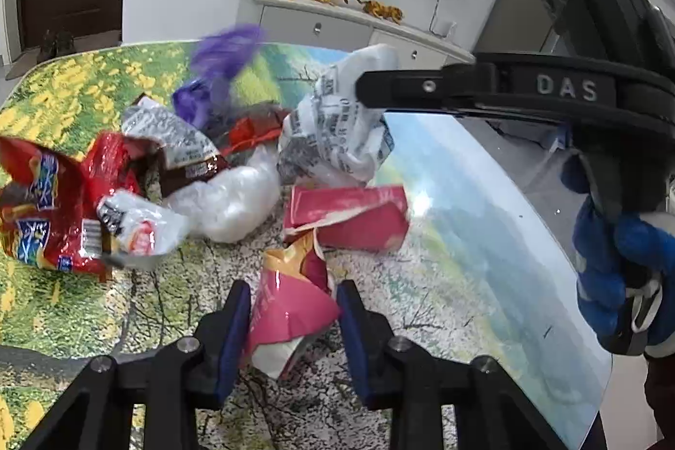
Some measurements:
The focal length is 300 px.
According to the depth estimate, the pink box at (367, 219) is 6 inches from the camera.
